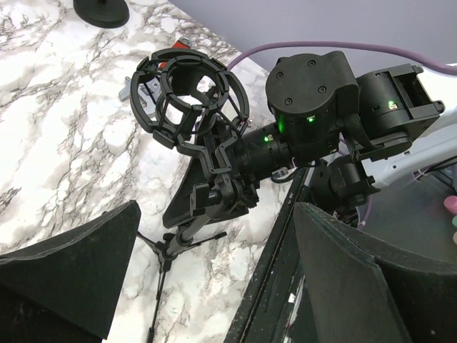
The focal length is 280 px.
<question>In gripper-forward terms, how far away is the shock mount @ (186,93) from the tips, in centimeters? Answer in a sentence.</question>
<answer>The forward distance from the fingertips along the approach axis to the shock mount @ (186,93) is 13 cm.</answer>
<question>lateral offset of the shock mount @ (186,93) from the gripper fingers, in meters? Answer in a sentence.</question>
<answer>The side-to-side move that centers the gripper on the shock mount @ (186,93) is 0.03 m to the left.</answer>
